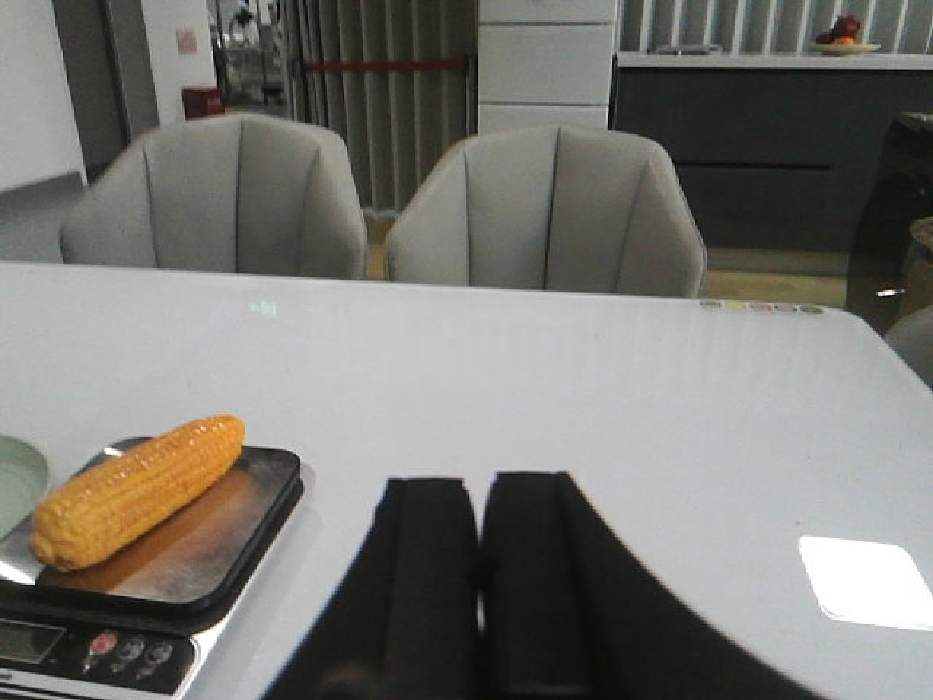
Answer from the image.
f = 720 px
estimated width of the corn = 4.2 cm
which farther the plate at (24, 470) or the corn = The plate
